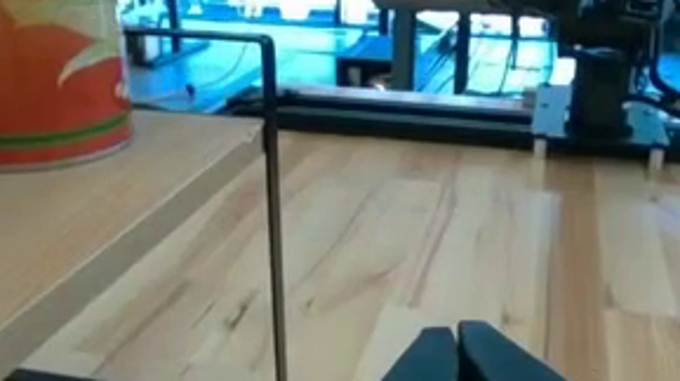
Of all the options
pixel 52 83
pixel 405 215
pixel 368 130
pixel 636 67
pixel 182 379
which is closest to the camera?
pixel 52 83

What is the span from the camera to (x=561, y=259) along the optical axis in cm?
51.8

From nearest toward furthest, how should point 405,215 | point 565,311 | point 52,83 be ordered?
1. point 52,83
2. point 565,311
3. point 405,215

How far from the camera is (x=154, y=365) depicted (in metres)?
0.407

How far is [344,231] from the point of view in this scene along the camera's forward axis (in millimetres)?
564

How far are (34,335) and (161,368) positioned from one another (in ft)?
0.773

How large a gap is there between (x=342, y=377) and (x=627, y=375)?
15.2 cm

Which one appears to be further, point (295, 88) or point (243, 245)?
point (295, 88)

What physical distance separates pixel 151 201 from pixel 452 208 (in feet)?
1.294

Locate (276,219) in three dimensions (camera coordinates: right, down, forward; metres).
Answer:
(-0.026, 0.013, 0.324)

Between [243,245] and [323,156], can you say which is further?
[323,156]

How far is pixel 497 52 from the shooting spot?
314.3 cm

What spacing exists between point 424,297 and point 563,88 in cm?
42.8

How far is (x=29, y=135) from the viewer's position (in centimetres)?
25.3

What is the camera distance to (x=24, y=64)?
0.246 meters

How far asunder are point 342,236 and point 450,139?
24.4 centimetres

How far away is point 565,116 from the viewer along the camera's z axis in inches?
29.48

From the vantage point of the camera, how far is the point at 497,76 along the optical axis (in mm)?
3127

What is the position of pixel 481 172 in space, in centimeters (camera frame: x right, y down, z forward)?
(12.7, -1.5, 67.7)

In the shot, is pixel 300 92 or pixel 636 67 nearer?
pixel 636 67

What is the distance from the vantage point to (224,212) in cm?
59.5

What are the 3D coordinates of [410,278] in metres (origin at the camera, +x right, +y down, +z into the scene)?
(0.047, 0.058, 0.497)

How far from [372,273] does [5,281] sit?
32.8 centimetres
